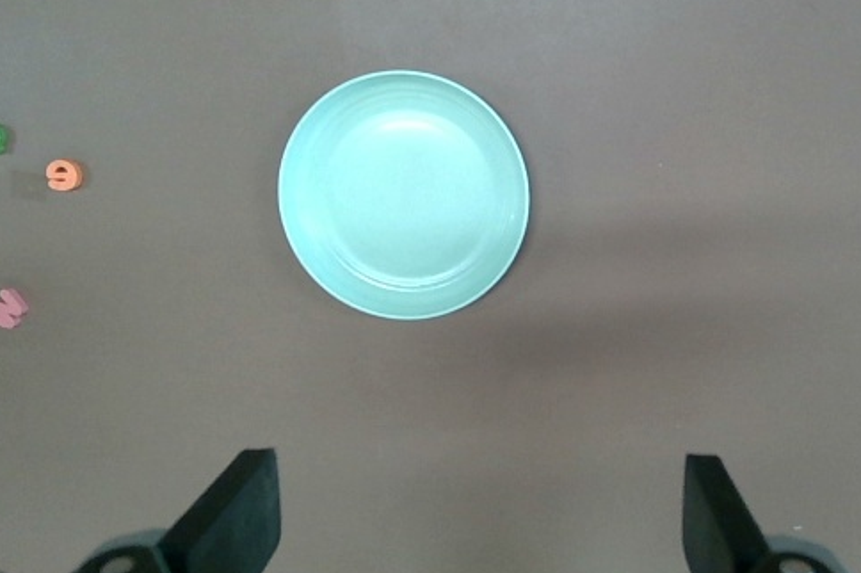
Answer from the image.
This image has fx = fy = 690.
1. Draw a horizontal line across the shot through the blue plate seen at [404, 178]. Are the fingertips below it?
Yes.
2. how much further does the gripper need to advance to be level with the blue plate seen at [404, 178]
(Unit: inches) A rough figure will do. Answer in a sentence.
The blue plate seen at [404, 178] lies ahead of the gripper tips, along the gripper axis, by 16 in.
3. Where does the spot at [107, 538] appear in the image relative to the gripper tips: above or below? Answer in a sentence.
In the image, the spot at [107, 538] is below the gripper tips.
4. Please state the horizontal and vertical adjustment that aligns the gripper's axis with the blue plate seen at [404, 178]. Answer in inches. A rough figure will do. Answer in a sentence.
The sideways and vertical offset from the gripper's axis to the blue plate seen at [404, 178] is 4 in left and 2 in up.
